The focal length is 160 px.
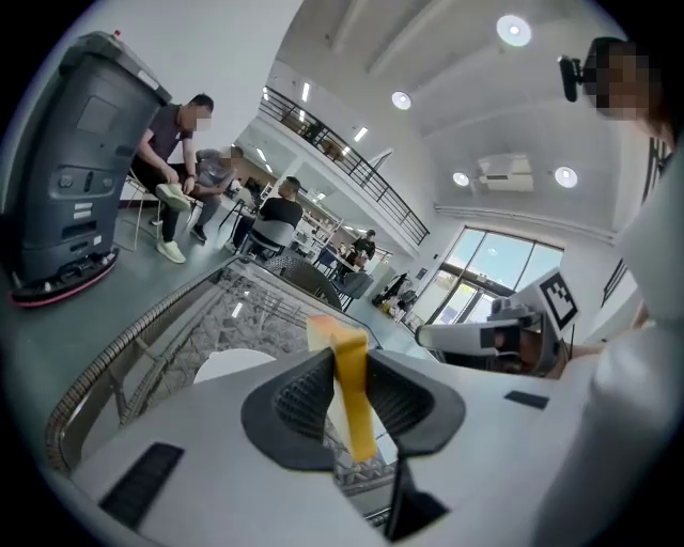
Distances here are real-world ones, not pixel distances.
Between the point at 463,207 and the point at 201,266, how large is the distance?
690.9 centimetres

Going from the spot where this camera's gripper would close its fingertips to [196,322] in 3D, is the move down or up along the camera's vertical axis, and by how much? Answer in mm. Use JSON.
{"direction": "down", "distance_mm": 28}

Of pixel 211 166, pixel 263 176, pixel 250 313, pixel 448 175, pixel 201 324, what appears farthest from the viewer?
pixel 263 176

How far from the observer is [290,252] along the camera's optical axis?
14.108ft

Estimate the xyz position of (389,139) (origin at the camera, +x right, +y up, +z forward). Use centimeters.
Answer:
(166.0, 482.2, 471.6)

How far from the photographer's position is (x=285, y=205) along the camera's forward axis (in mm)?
1530

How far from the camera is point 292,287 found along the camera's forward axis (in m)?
0.564

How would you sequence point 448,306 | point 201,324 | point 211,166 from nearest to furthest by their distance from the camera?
point 201,324
point 211,166
point 448,306

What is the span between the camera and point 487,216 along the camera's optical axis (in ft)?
13.206

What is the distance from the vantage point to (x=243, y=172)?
266.90 inches

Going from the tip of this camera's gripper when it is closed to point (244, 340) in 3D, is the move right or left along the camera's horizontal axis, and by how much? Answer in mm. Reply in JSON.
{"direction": "left", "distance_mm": 188}

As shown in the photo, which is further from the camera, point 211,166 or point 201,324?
point 211,166

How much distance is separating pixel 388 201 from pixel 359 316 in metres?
4.206

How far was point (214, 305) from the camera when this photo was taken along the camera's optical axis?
0.260m

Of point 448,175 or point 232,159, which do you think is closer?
point 232,159

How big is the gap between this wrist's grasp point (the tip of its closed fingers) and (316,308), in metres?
0.471

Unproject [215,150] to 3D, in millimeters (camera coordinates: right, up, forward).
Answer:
(-1491, 1433, 1301)

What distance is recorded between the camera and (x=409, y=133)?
438.1 cm

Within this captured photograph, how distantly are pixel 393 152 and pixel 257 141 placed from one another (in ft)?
16.574

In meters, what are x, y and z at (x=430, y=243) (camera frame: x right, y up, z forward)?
(3.390, 1.166, 5.812)

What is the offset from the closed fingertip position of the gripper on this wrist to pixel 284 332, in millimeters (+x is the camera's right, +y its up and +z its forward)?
(-142, -85, 235)

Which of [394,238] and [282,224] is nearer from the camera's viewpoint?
[282,224]

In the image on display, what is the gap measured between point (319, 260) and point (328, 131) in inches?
159.87

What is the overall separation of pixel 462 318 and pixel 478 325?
513.1 cm

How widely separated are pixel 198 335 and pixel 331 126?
28.314 ft

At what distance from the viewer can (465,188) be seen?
15.664 feet

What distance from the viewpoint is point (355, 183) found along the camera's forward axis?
4473mm
